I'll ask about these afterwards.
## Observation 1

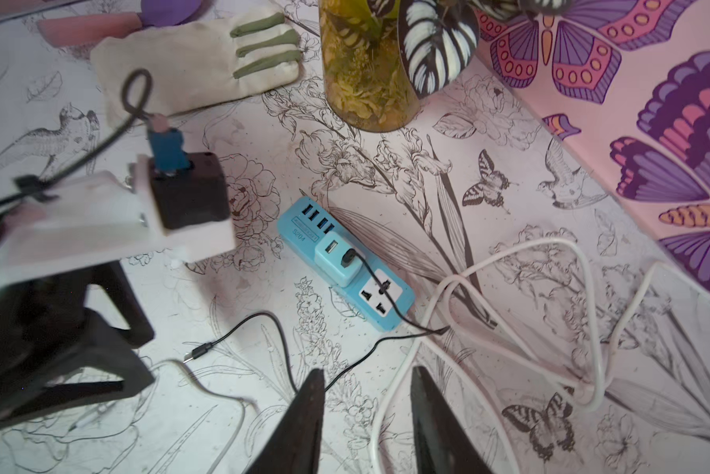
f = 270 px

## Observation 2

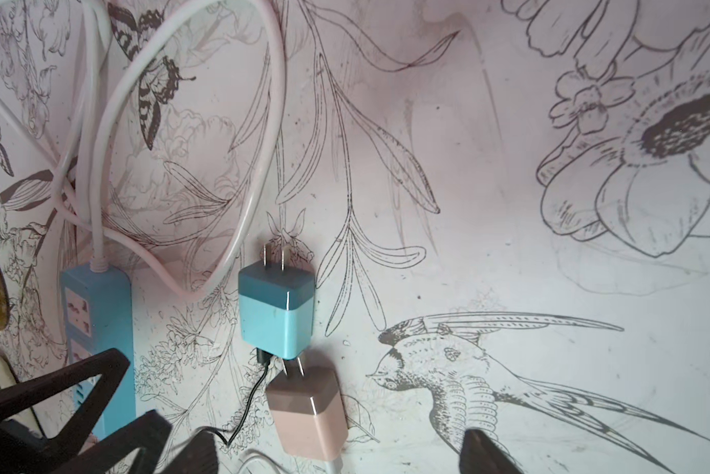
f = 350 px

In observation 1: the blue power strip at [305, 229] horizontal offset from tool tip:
left by 6.8 cm
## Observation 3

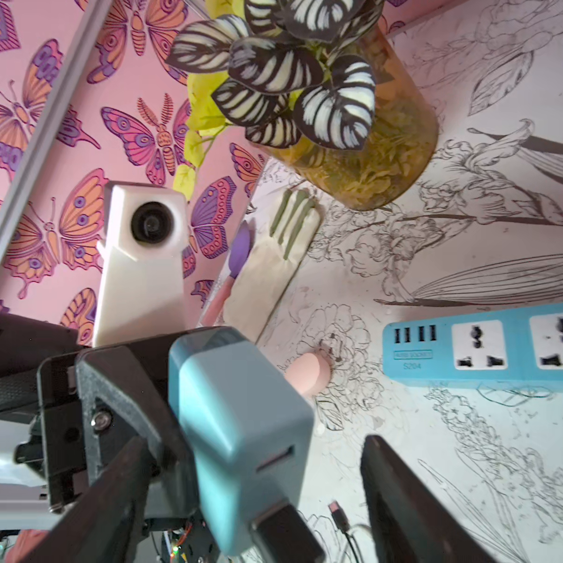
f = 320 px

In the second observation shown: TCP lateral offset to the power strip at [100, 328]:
left by 20.2 cm
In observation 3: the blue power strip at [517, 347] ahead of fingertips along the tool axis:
11.3 cm
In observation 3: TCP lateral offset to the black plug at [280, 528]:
right by 0.7 cm
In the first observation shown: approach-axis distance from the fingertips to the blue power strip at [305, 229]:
18.7 cm
